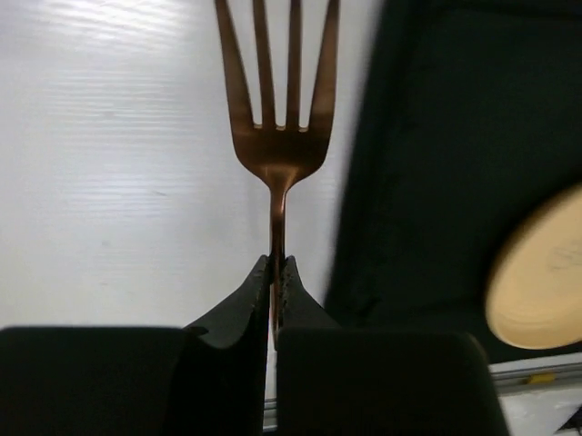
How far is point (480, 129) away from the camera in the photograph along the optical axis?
0.26 meters

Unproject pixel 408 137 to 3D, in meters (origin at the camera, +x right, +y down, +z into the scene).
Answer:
(0.082, -0.058, 0.247)

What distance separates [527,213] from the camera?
0.30 m

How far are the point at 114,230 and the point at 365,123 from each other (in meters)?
0.19

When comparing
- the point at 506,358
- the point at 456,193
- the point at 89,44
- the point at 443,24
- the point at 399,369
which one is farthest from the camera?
the point at 506,358

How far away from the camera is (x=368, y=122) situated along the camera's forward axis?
0.24 meters

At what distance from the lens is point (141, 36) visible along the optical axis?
0.634 ft

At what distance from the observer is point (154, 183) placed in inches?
9.34

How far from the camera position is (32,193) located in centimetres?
22.5

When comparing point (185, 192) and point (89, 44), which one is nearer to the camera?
point (89, 44)

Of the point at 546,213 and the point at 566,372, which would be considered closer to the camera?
the point at 546,213

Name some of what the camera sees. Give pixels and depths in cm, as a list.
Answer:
- fork (283, 136): 14.1 cm

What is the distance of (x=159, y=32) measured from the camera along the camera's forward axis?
7.62 inches

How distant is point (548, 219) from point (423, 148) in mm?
148

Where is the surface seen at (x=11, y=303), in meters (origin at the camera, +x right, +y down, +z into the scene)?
(-0.208, 0.062, 0.263)

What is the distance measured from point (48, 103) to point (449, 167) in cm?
26.6

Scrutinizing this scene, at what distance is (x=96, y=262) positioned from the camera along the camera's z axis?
259 mm
